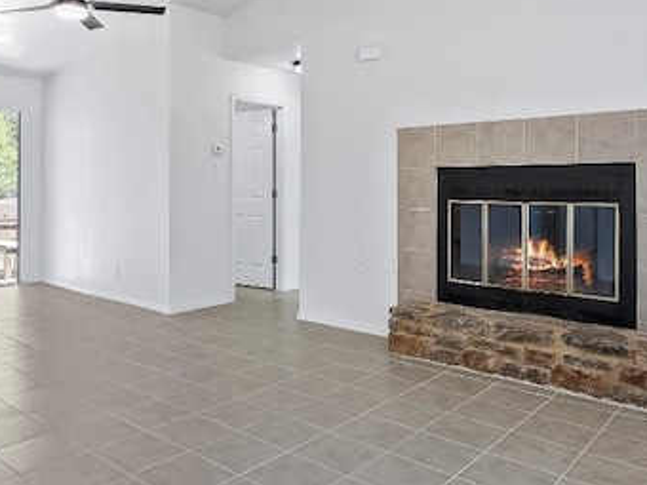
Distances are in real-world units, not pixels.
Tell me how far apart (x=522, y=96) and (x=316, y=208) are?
1998 millimetres

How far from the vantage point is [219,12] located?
6177 mm

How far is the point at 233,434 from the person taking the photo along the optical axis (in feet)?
10.9

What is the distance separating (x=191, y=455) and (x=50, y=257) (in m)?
5.46

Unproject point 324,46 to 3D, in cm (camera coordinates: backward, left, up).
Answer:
(-556, 0, 179)

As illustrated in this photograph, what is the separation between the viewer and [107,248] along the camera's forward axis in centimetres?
672

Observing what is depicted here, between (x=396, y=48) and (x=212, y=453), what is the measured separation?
354cm

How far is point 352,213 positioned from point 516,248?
4.56 feet

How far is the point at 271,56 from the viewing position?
6.33m

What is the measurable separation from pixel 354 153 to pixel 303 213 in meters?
0.76

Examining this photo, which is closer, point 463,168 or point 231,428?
point 231,428

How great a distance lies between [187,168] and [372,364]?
276cm

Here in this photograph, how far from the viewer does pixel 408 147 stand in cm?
516

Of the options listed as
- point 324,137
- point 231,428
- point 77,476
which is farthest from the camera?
point 324,137

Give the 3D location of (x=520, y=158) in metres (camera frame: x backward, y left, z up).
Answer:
(-4.66, -1.40, 0.62)

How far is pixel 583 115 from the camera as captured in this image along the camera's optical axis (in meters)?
4.39

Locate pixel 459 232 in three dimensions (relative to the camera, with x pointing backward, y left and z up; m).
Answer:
(-5.05, -1.04, 0.09)

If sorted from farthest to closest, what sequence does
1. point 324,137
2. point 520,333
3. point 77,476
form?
point 324,137 → point 520,333 → point 77,476

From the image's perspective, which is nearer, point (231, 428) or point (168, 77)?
point (231, 428)

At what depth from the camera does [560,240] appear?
460 centimetres

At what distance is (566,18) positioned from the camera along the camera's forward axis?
4369 mm

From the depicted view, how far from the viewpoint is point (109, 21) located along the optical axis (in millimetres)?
6143

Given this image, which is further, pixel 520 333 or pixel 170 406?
pixel 520 333
